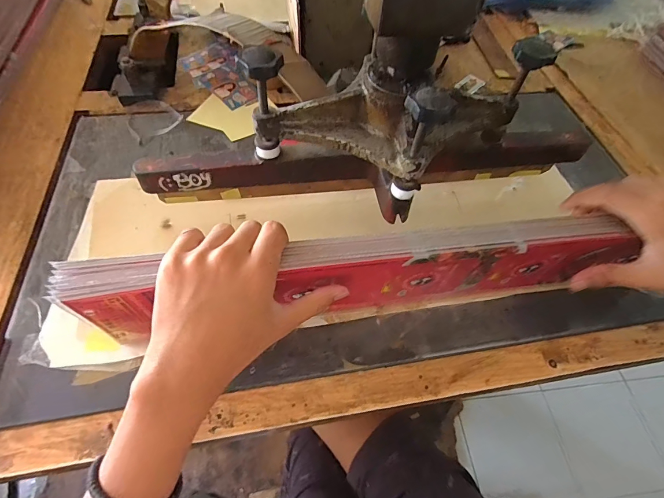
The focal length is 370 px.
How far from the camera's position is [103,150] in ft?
1.589

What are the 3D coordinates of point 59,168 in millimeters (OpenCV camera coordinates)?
(-345, -103, 469)

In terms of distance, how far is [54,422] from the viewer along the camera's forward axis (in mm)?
311

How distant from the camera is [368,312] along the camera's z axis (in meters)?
0.375

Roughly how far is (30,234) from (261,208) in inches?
9.93

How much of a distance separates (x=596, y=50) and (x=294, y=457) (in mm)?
893

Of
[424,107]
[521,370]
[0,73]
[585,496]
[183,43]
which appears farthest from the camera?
[585,496]

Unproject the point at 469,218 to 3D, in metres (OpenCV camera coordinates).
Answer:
(0.165, -0.036, 0.439)

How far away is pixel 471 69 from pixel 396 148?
438 mm

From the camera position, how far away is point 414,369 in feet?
1.159

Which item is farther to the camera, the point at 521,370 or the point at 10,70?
the point at 10,70

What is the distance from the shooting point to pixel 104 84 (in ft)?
1.918

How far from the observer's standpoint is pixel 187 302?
24.1cm

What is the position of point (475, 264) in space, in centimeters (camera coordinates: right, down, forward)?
(12.5, 1.3, 31.9)

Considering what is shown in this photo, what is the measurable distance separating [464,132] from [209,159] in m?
0.248

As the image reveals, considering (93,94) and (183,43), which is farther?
(183,43)

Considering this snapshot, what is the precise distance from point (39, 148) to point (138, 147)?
12.5 centimetres

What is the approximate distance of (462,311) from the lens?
0.384 meters

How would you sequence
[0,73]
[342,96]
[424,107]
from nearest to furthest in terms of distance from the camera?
[424,107]
[342,96]
[0,73]

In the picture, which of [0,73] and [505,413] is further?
[505,413]

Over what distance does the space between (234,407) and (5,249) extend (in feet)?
1.009

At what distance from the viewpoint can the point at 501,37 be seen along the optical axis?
73.5cm

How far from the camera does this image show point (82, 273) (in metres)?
0.262
